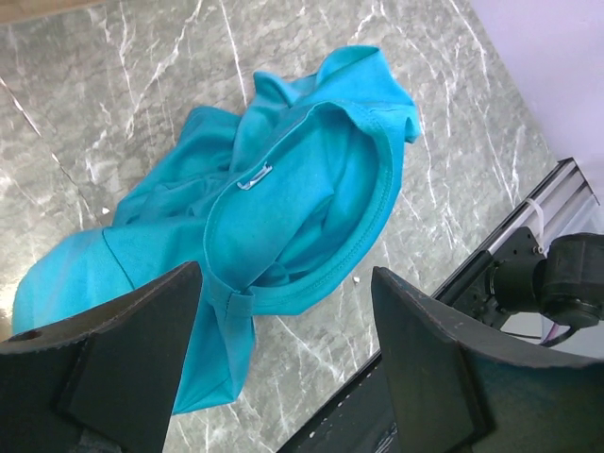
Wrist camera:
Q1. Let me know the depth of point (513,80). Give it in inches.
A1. 22.5

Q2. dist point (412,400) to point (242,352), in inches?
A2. 6.8

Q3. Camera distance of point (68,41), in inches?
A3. 12.2

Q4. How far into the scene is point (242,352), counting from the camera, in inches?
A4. 9.8

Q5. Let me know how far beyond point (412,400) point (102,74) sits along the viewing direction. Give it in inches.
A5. 8.7

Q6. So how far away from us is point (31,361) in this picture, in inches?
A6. 2.3

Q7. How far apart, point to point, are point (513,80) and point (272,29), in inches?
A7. 15.9

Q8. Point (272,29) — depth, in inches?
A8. 15.6

